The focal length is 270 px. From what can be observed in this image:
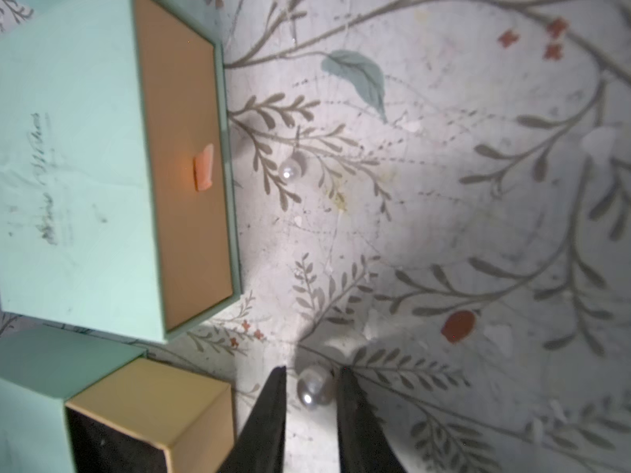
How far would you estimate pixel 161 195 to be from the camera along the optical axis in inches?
2.88

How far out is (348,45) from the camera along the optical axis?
8.2 centimetres

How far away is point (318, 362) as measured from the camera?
10.0 cm

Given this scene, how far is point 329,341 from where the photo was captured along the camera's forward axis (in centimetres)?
9.7

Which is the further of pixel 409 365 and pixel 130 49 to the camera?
pixel 409 365

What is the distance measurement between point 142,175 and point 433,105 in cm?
8.3

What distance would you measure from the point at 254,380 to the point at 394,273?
73mm

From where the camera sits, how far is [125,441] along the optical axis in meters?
0.092

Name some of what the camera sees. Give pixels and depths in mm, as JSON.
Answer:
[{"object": "closed mint box", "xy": [70, 172], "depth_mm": 81}]

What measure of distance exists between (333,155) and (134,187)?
59 millimetres

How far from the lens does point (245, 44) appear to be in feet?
0.307

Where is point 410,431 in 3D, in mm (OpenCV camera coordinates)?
(32, 62, 91)

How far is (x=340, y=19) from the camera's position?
82 mm

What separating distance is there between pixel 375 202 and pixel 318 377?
2.36 inches

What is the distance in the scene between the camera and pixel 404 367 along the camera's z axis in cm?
8.9

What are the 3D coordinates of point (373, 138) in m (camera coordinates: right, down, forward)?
(0.018, -0.029, 0.083)
